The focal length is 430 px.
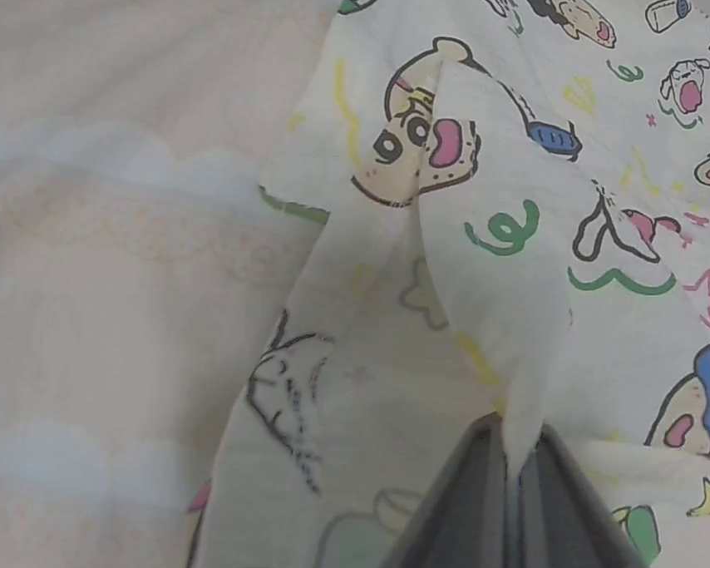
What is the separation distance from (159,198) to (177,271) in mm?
20

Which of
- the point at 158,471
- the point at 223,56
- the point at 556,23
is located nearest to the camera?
the point at 158,471

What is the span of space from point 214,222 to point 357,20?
0.079 metres

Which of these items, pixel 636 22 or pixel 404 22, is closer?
pixel 404 22

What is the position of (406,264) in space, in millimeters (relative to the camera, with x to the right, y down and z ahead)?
(14, -5, 116)

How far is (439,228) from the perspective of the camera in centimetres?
11.2

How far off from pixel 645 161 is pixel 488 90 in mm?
95

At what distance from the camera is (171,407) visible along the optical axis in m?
0.107

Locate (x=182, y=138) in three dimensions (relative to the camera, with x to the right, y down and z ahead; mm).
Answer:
(-50, -38, 120)

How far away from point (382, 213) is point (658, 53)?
196 mm

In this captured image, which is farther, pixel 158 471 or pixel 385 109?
pixel 385 109

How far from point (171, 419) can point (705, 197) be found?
0.704 feet

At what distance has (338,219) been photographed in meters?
0.119

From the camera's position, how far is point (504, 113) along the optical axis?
119mm

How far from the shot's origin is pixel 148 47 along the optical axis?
12.2 cm

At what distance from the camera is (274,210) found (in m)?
0.123

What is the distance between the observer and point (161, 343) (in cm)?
11.0

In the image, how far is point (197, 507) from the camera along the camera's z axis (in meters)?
0.102

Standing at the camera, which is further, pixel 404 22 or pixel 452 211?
pixel 404 22

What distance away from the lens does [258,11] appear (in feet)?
0.422

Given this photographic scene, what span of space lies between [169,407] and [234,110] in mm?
81

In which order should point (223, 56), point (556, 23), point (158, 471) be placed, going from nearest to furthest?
point (158, 471), point (223, 56), point (556, 23)

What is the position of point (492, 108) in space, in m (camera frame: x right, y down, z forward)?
(0.040, -0.053, 0.119)
